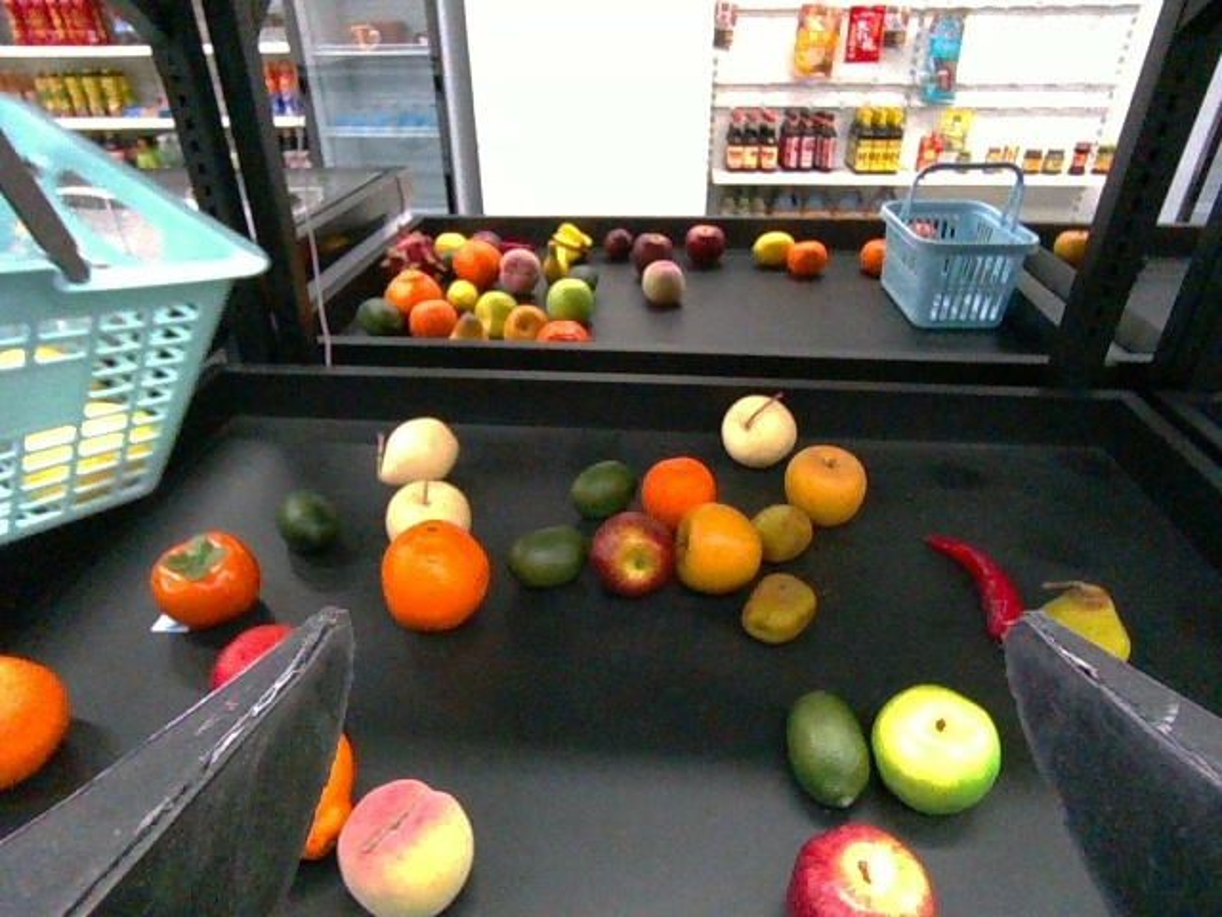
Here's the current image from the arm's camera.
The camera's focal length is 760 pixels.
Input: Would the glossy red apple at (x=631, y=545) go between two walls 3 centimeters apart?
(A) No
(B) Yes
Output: A
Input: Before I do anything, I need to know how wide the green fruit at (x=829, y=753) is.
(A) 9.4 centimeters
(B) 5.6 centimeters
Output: B
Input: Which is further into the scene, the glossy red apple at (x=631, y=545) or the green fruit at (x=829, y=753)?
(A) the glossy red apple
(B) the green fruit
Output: A
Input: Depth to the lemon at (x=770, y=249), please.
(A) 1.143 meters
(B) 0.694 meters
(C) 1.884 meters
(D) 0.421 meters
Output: C
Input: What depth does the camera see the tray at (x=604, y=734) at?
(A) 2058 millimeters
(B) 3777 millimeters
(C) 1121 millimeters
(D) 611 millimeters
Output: D
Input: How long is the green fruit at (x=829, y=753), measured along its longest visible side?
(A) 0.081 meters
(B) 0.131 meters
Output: A
